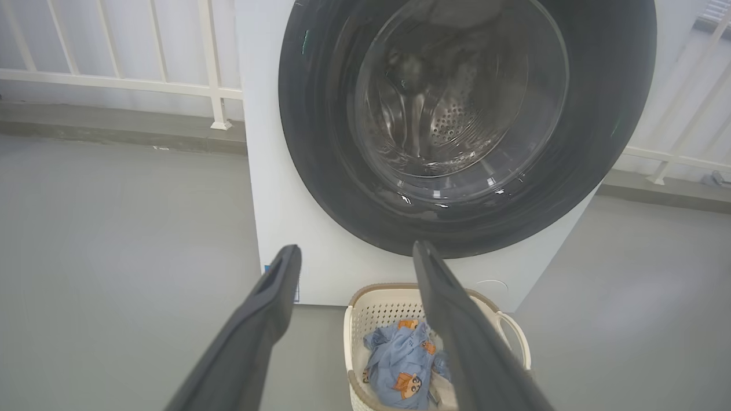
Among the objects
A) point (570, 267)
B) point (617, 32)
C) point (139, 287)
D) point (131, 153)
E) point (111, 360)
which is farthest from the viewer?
point (131, 153)

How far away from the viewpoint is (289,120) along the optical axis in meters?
0.370

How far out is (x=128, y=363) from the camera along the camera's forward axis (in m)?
0.489

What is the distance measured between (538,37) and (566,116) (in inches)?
4.55

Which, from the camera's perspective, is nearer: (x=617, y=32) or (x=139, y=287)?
(x=617, y=32)

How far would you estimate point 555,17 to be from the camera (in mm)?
332

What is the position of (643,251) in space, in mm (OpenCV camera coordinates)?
(1016, 169, 1008)

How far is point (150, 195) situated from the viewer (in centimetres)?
90.6

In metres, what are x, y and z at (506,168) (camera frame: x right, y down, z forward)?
(0.234, -0.061, 0.472)

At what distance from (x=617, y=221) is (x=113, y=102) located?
2261 mm

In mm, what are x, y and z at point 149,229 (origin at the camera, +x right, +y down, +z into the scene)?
(-597, 67, 776)

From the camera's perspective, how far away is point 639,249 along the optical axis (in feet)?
3.338

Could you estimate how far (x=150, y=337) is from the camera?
1.751 ft

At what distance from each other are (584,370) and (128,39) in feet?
5.582

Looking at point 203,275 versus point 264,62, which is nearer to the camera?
point 264,62

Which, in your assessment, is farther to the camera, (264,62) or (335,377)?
(335,377)

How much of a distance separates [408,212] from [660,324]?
2.697 feet

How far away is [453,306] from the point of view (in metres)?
0.079

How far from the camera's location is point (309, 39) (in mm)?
324

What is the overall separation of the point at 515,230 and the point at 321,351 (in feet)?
1.392

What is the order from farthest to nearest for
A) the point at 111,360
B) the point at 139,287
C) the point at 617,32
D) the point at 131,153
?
the point at 131,153 > the point at 139,287 > the point at 111,360 > the point at 617,32

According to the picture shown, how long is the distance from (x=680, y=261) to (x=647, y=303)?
1.305ft

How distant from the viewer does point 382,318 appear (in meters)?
0.578
